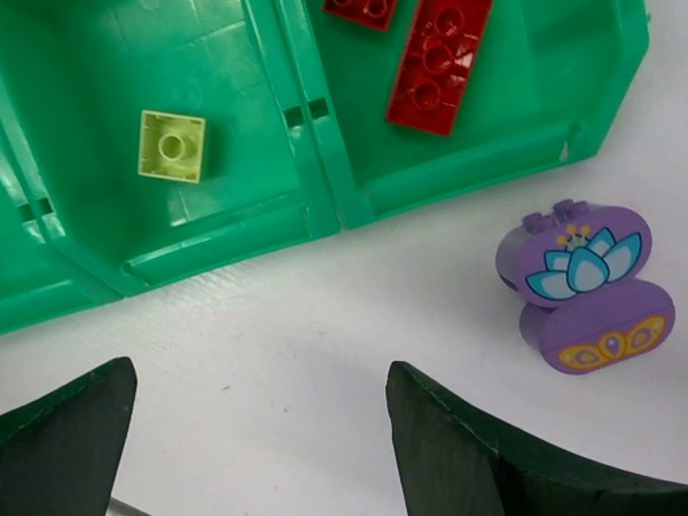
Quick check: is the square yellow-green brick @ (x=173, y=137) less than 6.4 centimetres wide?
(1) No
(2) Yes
2
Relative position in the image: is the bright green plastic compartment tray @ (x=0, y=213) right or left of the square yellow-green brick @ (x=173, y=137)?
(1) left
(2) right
1
